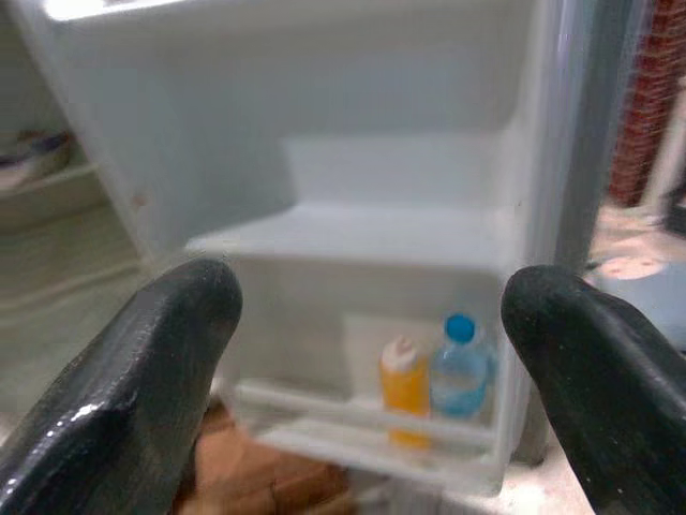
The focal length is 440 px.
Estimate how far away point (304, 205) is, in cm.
42.0
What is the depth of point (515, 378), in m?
0.38
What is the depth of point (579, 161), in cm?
30.7
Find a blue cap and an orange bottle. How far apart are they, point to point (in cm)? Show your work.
Blue cap: at (458, 327), depth ≈ 41.0 cm
Orange bottle: at (403, 367), depth ≈ 47.1 cm
Offset across the image ≈ 6.9 cm
Depth offset = 47.1 − 41.0 = 6.1 cm
Straight-line distance = √(offset across the image² + depth offset²) = √(6.9² + 6.1²) = 9.2 cm
